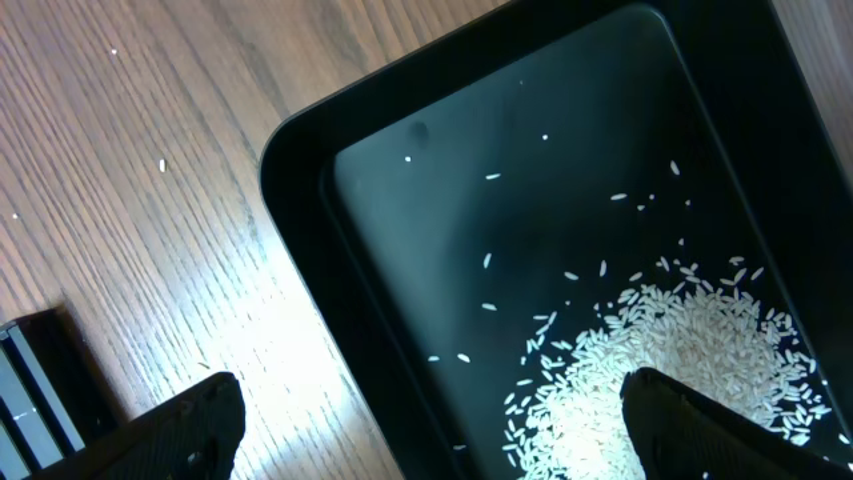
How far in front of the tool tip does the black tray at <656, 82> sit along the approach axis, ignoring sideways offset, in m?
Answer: 0.122 meters.
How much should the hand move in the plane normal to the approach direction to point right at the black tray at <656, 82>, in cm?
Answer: Right by 9.6 centimeters, up by 5.3 centimeters.
